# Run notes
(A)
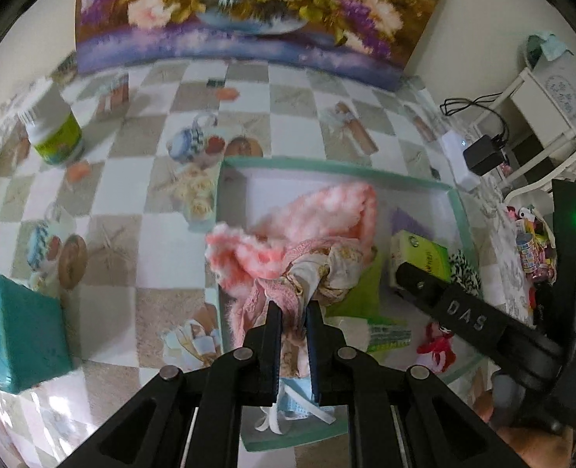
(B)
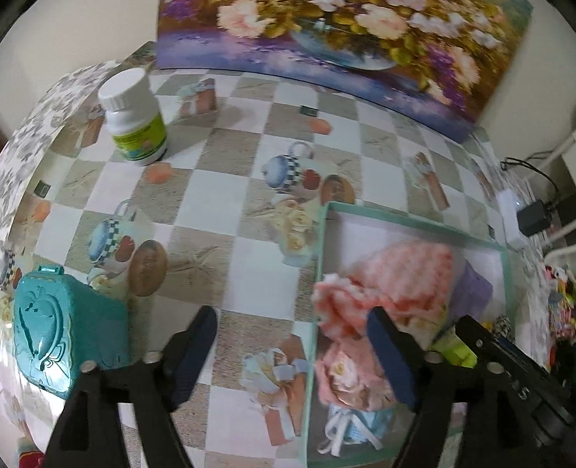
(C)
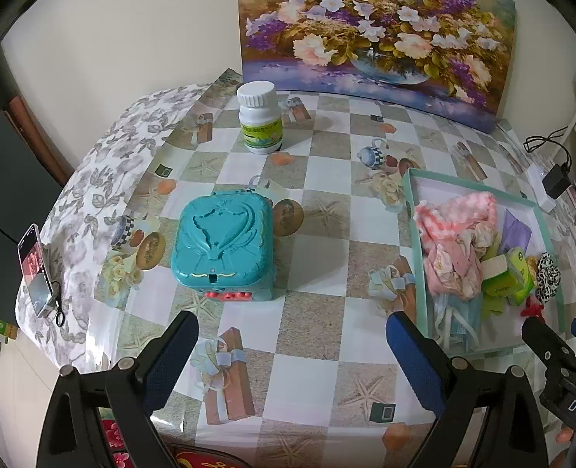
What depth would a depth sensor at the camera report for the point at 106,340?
20.7 cm.
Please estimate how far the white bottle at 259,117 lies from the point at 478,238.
29.9 cm.
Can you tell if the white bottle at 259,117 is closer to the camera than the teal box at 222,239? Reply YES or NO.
NO.
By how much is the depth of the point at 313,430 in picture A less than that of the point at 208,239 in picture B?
6.5 cm.
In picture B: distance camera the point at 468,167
33.3 cm.
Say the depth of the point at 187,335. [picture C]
9.5 cm.
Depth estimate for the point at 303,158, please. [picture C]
33.9 cm.
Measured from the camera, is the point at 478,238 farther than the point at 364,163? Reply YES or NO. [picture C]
NO.
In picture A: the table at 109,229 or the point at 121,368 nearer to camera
The point at 121,368.
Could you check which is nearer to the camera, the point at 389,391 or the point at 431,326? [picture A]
The point at 389,391.
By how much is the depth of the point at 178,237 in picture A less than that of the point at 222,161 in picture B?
5.4 cm.
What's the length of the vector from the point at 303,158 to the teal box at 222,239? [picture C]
21.4 cm.
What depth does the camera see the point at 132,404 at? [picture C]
4.4 cm.
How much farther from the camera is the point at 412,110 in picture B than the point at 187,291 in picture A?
16.1 cm.
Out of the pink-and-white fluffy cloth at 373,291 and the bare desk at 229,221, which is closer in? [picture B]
The pink-and-white fluffy cloth.
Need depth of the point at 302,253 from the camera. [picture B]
21.8 cm.
